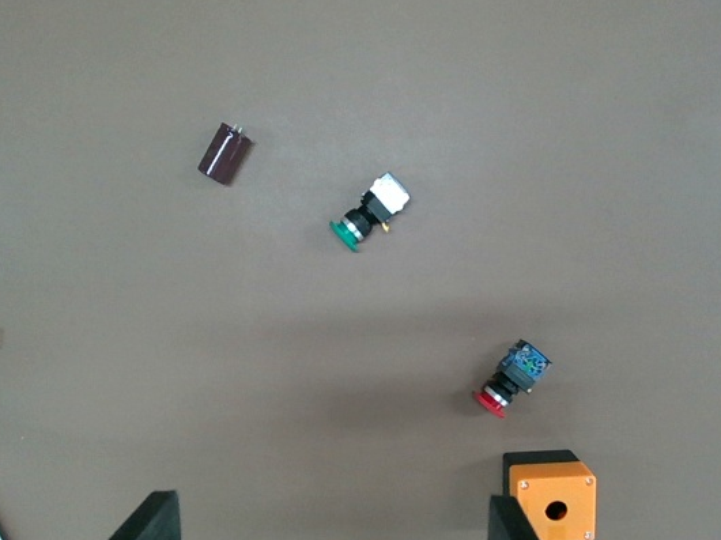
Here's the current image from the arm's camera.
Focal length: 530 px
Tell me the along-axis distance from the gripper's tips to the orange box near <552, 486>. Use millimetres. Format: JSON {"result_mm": 330}
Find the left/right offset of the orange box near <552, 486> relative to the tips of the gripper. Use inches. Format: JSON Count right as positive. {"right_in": 7.4}
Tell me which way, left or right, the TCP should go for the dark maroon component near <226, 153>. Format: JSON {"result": "left"}
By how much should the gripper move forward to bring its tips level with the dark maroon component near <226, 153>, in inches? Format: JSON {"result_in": 14.1}
